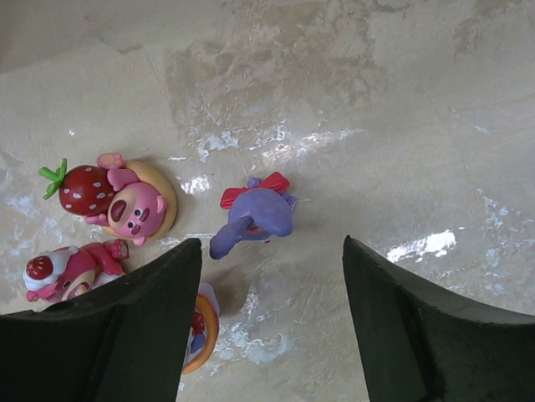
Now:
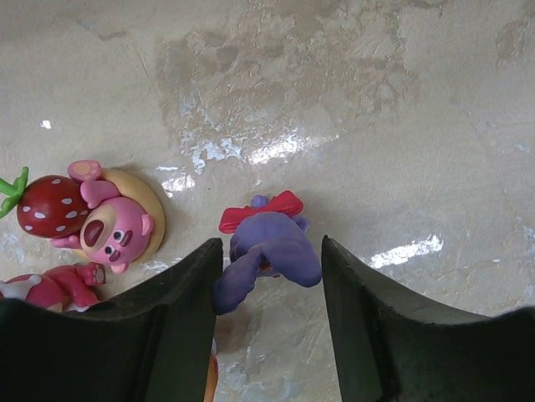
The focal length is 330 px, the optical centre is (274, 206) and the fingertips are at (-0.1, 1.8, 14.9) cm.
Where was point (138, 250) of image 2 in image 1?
[154, 226]
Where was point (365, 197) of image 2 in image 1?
[345, 176]
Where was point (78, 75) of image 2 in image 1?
[102, 84]
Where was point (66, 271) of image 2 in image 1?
[97, 246]
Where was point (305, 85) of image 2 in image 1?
[290, 82]
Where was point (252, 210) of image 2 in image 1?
[247, 188]
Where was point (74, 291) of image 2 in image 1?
[104, 261]
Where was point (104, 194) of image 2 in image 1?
[126, 180]
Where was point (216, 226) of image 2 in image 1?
[218, 204]
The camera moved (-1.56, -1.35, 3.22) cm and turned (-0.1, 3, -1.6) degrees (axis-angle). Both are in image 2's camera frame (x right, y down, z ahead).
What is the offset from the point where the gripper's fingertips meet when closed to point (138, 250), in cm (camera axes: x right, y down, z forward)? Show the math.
In image 1: (154, 226)
Lens distortion: small
Corrected for the turn = (154, 226) rotated by (0.1, -3, 1.6) degrees = (134, 222)
Parallax in y = 222 - 250 = -28 px
Pixels from centre = 222 - 206 = 16 px
Depth = (focal length · move down - pixels from centre · move ahead) / parallax = (330 · (-1.35) - 16 · 3.22) / (-28) = (-445.5 - 51.52) / (-28) = -497.02 / (-28) = 17.8 cm
Right of the camera = (x - centre x) · depth / focal length = (138 - 274) · 17.8 / 330 = -7.3 cm
Down from the camera = (y - centre y) · depth / focal length = (250 - 206) · 17.8 / 330 = 2.4 cm
From the fingertips = (right, down, depth) - fingertips = (-7.3, 2.4, 17.8) - (-0.1, 1.8, 14.9) = (-7.2, 0.6, 2.9) cm
Is that point where the fingertips would close? no
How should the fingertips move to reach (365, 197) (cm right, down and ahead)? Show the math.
In image 1: (345, 176)
Lens distortion: small
Corrected for the turn = (345, 176) rotated by (0.1, -3, 1.6) degrees = (328, 177)
Parallax in x = 328 - 365 = -37 px
Pixels from centre = 328 - 274 = 54 px
Depth = (focal length · move right - pixels from centre · move ahead) / parallax = (330 · (-1.56) - 54 · 3.22) / (-37) = (-514.8 - 173.88) / (-37) = -688.68 / (-37) = 18.6 cm
Right of the camera = (x - centre x) · depth / focal length = (365 - 274) · 18.6 / 330 = 5.1 cm
Down from the camera = (y - centre y) · depth / focal length = (197 - 206) · 18.6 / 330 = -0.5 cm
From the fingertips = (right, down, depth) - fingertips = (5.1, -0.5, 18.6) - (-0.1, 1.8, 14.9) = (5.2, -2.3, 3.7) cm
Is that point where the fingertips would close? no
